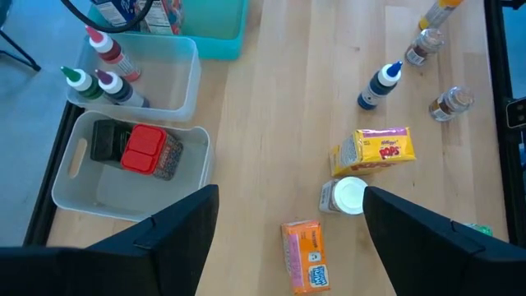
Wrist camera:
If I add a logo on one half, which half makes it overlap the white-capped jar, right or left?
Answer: right
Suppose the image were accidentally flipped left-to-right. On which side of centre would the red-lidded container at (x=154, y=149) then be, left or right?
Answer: right
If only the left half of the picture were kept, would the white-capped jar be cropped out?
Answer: yes
